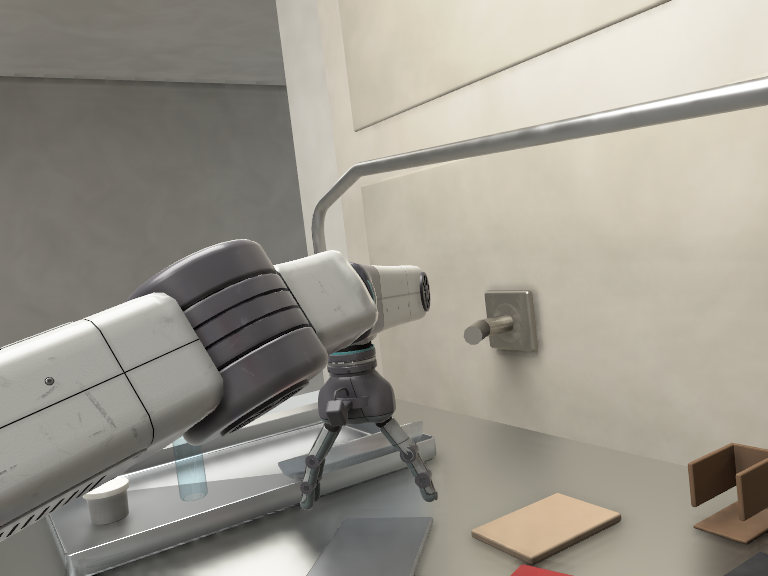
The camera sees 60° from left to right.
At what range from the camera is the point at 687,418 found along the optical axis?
4.179ft

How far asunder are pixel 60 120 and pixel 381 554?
5.088m

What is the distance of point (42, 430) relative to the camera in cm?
30.2

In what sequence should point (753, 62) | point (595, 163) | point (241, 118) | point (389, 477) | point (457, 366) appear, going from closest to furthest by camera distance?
point (389, 477) → point (753, 62) → point (595, 163) → point (457, 366) → point (241, 118)

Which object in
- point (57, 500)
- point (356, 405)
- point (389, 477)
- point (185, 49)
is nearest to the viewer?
point (57, 500)

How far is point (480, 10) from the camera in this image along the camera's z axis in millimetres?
1592

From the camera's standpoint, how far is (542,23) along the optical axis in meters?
1.440

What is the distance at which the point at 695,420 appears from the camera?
4.134ft

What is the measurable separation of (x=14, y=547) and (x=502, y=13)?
1.412 m

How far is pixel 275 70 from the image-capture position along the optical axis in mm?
5433

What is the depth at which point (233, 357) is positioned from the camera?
0.367 meters

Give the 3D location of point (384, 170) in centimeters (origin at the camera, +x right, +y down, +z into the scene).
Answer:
(0.1, -24.5, 138.0)

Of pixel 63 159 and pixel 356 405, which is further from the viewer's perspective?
pixel 63 159

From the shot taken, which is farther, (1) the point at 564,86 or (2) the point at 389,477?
(1) the point at 564,86

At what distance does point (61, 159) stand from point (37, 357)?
524.8cm

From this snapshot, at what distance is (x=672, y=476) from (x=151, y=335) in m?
0.783

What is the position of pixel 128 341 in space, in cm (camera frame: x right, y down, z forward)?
(-13.2, 2.8, 34.3)

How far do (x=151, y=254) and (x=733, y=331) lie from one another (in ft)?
15.822

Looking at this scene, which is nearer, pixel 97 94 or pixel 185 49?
pixel 185 49

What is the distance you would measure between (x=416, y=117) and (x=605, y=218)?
0.705m

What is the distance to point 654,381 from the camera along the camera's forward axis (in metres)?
1.324

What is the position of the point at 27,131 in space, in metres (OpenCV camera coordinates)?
(-2.603, -1.143, 4.832)

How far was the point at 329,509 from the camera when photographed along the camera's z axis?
0.924 meters
